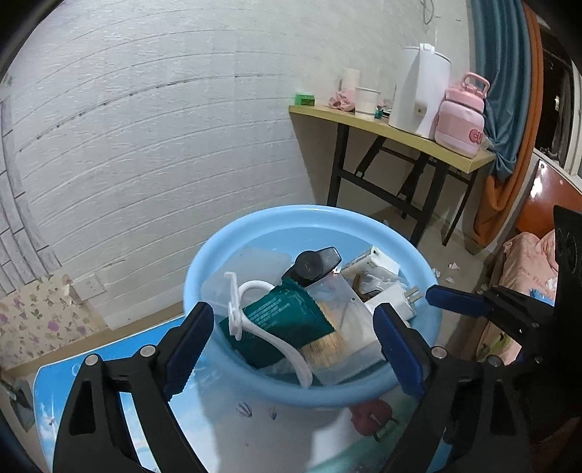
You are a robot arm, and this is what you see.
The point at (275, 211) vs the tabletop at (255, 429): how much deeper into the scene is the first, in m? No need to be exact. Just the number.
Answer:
0.14
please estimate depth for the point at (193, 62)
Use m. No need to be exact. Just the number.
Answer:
0.40
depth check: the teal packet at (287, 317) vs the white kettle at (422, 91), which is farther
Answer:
white kettle
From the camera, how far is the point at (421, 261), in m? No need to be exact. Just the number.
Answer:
0.23
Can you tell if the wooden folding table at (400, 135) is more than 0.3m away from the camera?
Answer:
yes
